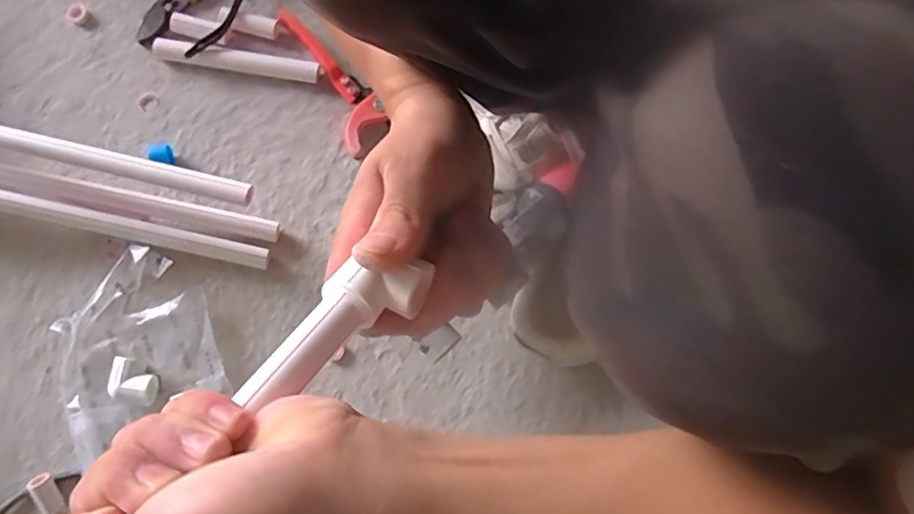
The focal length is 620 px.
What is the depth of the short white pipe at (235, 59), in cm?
64.7
